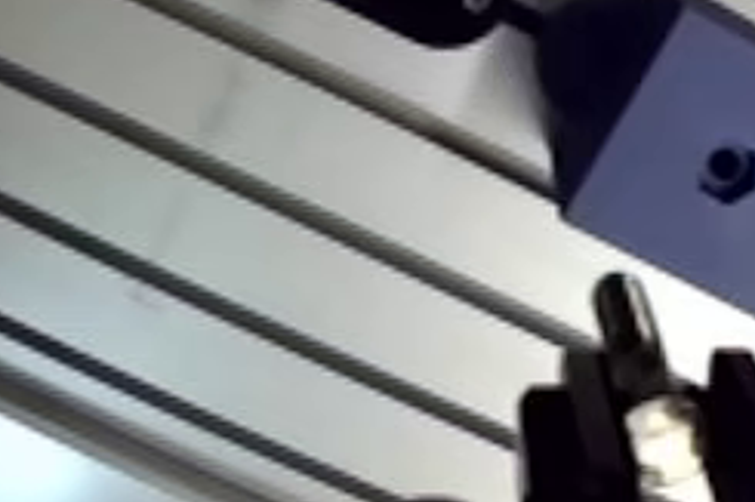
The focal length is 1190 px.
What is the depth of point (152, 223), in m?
0.431
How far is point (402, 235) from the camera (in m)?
0.431
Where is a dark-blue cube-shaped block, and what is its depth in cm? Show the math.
Position in the image: (713, 133)
Edges: (619, 246), (744, 23)
Span in pixels = √((744 − 619)² + (246 − 23)²) = 256 px
True span ≈ 7.6 cm
Distance = focal length × true span / span in pixels = 1190 × 7.6 / 256 = 35.3 cm
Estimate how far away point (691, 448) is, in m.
0.172
